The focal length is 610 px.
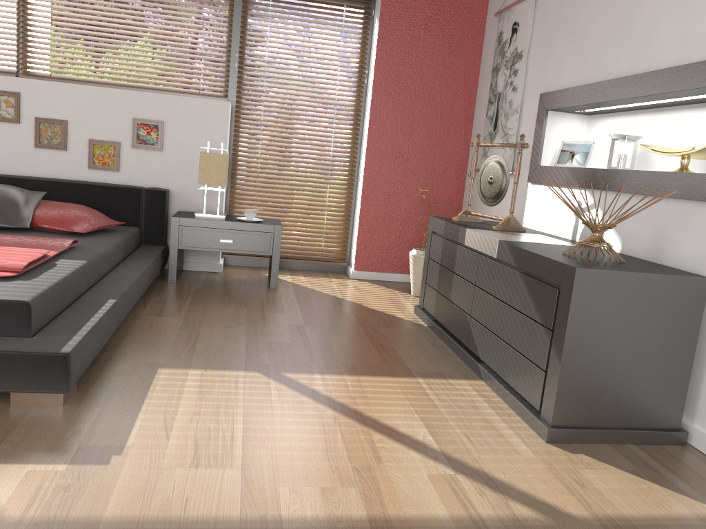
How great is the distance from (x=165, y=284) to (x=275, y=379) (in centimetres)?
173

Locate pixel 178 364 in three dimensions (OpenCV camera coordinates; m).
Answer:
(-0.71, 0.41, 2.47)

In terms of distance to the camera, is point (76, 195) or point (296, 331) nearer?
point (296, 331)

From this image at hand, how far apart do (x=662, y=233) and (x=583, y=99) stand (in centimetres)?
94

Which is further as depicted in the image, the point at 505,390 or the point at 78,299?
the point at 78,299

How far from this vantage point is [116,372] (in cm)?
232

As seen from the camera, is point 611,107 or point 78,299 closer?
point 78,299

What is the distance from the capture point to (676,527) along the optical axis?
5.35 ft

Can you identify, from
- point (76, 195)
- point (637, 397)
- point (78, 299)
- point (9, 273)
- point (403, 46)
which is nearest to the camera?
point (637, 397)

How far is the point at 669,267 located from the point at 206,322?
2116 mm

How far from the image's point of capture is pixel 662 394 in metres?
2.14

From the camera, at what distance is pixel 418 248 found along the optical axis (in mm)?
4302

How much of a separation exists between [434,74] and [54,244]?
2.89 metres

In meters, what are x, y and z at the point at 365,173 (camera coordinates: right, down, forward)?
(0.09, -0.68, 4.55)

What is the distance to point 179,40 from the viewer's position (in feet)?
14.2

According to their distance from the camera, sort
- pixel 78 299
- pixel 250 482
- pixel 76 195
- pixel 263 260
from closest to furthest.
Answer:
pixel 250 482 < pixel 78 299 < pixel 76 195 < pixel 263 260

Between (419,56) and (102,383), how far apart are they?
130 inches

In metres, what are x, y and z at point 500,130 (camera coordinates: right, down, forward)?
(0.98, -0.89, 4.05)

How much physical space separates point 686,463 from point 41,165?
402 cm

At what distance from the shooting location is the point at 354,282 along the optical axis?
14.9ft

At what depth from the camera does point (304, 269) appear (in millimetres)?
4825

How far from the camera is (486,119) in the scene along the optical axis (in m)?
4.32

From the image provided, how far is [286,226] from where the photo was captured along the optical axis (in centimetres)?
477
